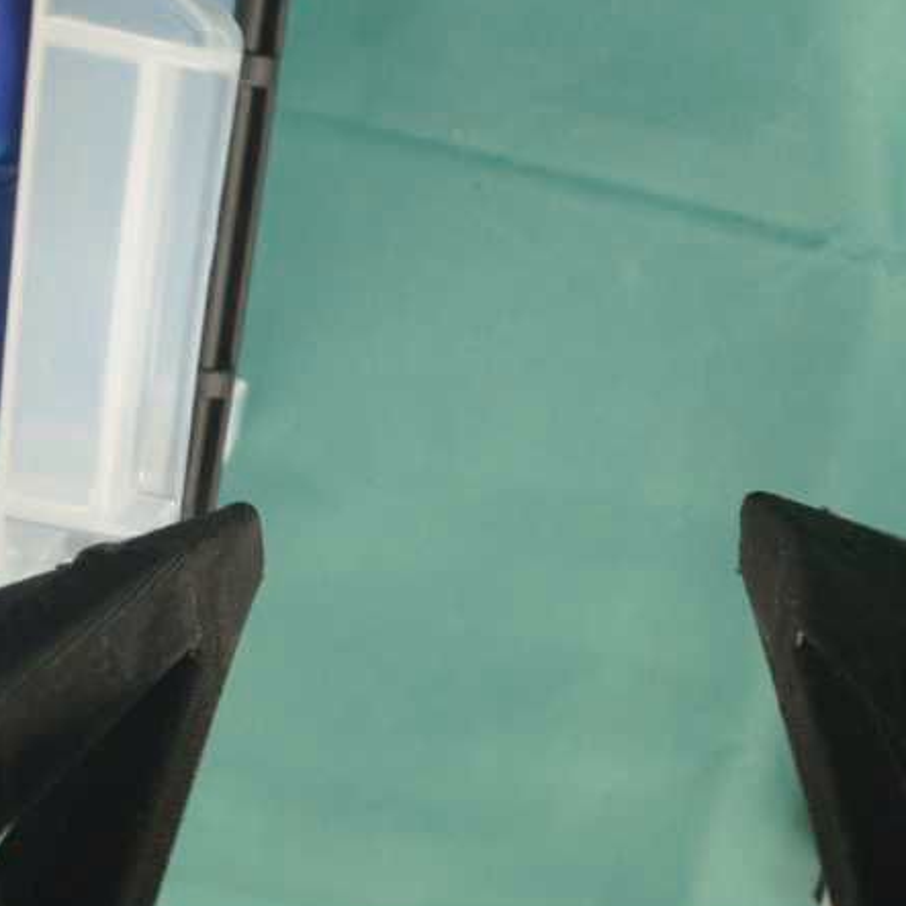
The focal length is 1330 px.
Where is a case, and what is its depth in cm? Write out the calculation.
Pixel: (105, 330)
Opposite edges: (11, 277), (205, 295)
Apparent size = sqrt((205 - 11)^2 + (295 - 277)^2) = 195 px
Real size ≈ 2.8 cm
Depth = focal length * real size / apparent size = 1330 * 2.8 / 195 = 19.1 cm
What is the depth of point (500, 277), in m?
0.352
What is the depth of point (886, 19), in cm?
32.7
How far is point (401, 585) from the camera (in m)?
0.385
